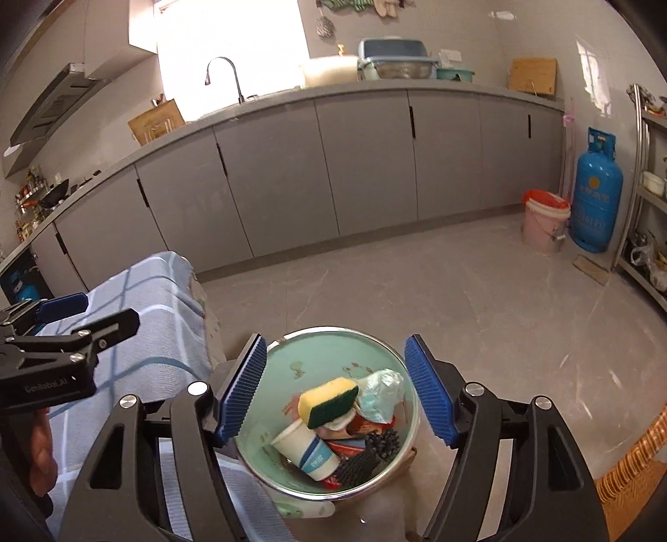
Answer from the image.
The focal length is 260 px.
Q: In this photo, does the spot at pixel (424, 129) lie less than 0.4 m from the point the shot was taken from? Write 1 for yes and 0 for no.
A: 0
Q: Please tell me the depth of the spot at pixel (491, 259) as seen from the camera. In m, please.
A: 1.011
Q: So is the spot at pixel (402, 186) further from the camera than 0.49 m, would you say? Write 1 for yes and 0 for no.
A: 1
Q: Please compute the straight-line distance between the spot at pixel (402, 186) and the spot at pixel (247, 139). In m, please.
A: 0.717
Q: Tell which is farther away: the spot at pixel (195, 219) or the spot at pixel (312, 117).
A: spot at pixel (195, 219)
